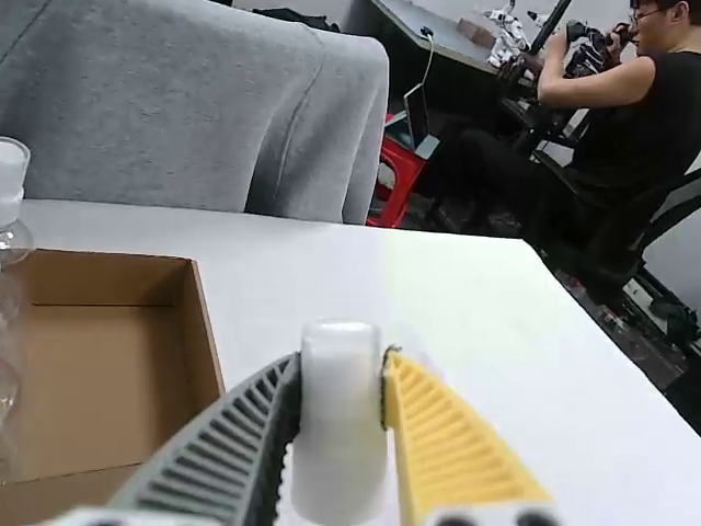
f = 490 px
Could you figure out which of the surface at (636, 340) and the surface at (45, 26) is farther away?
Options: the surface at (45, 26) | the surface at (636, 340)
the surface at (636, 340)
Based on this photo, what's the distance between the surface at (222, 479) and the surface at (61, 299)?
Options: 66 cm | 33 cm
33 cm
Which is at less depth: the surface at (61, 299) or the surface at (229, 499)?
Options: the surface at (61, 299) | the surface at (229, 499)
the surface at (229, 499)
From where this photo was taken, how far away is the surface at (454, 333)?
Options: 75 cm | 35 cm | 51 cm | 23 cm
51 cm
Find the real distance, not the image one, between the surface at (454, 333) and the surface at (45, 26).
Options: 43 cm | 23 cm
43 cm
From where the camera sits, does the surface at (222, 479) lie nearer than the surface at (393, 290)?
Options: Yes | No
Yes
